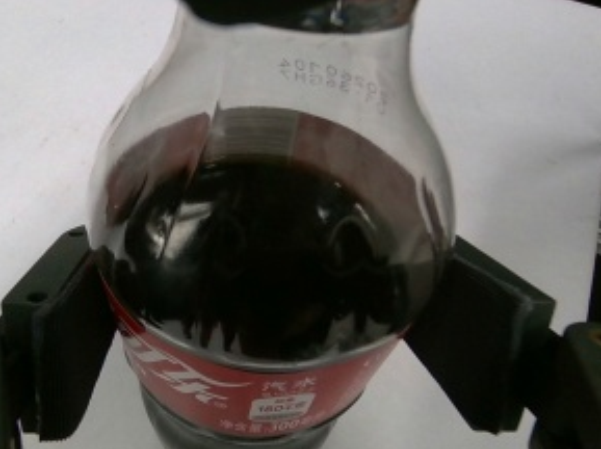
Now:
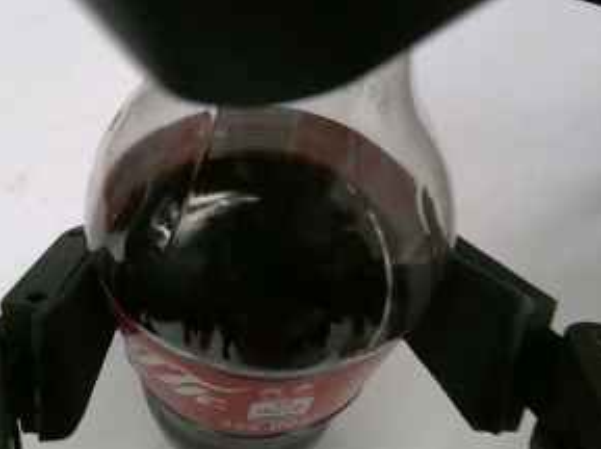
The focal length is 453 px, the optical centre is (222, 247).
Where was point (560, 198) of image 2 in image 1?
[518, 184]
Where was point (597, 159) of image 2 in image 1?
[550, 142]
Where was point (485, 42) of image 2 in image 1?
[431, 31]
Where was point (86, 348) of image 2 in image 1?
on the gripper
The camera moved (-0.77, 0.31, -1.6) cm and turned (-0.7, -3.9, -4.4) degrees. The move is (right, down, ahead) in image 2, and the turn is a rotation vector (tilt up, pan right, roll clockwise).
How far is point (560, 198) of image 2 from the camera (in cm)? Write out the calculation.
Same point in image 1: (518, 184)
Lens distortion: small
Corrected for the turn = (518, 184) rotated by (0.7, 3.9, 4.4) degrees = (569, 200)
Shift in x = 569 - 560 = 9 px, too small to triangulate
Depth ~ 23.8 cm
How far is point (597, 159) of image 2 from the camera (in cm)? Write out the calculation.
Same point in image 1: (550, 142)
Lens distortion: small
Corrected for the turn = (550, 142) rotated by (0.7, 3.9, 4.4) degrees = (608, 158)
Shift in x = 608 - 597 = 11 px
Pixels from centre = 608 - 222 = 386 px
Depth = (focal length * move right - pixels from centre * move ahead) / shift = (453 * (-0.77) - 386 * (-1.6)) / 11 = (-348.81 - (-617.6)) / 11 = 268.79 / 11 = 24.4 cm
